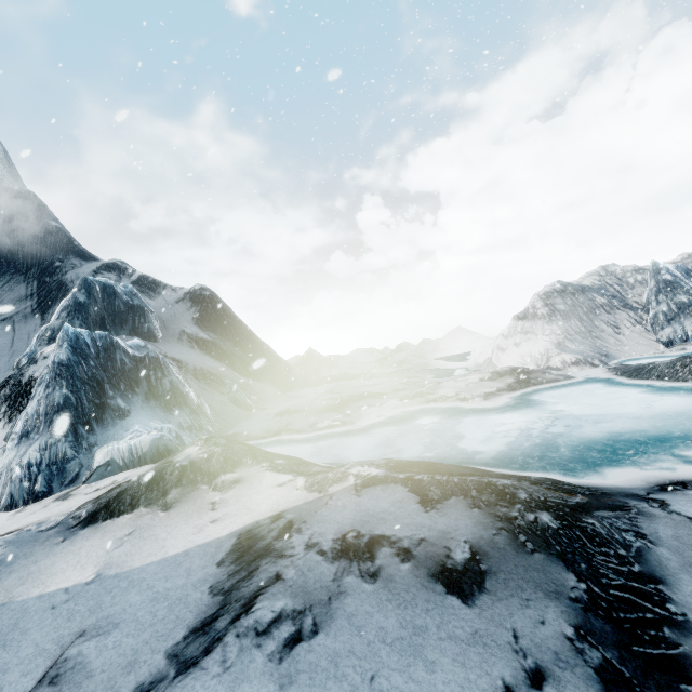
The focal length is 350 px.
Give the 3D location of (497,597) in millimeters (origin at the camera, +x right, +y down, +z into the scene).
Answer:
(1411, 2334, 3213)

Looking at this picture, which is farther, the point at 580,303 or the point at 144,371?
the point at 580,303

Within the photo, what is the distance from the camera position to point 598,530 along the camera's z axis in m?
3.98

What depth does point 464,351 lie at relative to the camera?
150 feet

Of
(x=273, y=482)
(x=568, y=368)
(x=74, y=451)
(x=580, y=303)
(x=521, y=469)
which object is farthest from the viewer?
(x=580, y=303)

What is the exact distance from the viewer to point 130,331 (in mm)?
22047

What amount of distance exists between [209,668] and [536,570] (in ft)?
10.4

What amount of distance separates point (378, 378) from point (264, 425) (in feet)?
41.2

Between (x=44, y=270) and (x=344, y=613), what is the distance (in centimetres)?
3706

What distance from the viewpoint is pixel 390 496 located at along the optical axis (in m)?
5.11

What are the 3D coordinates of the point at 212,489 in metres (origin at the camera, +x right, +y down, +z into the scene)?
(-2.74, 2.94, 7.11)

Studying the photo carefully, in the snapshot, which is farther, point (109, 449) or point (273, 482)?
point (109, 449)

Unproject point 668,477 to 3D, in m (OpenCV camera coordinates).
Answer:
(5.37, 2.19, 5.76)

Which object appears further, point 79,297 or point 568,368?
point 79,297

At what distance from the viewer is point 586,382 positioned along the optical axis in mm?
14703

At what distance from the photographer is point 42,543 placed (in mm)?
6195

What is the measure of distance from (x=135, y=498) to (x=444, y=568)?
6.52 meters

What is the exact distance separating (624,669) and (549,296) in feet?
78.0

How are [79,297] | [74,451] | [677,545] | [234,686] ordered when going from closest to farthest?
1. [234,686]
2. [677,545]
3. [74,451]
4. [79,297]

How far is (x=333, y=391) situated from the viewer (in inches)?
906

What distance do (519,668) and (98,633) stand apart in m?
4.40

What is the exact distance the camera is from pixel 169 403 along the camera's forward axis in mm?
14602

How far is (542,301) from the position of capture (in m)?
22.3
